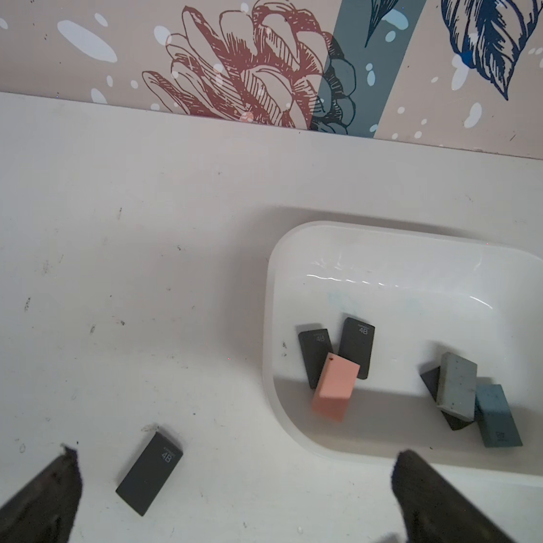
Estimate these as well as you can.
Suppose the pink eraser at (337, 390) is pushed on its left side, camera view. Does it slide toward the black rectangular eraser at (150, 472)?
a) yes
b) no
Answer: b) no
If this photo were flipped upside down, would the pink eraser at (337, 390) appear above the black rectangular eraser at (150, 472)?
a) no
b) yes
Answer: a) no
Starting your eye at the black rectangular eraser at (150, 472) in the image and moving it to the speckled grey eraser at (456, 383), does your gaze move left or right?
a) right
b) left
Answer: a) right
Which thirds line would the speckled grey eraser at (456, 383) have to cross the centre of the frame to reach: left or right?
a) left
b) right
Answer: a) left
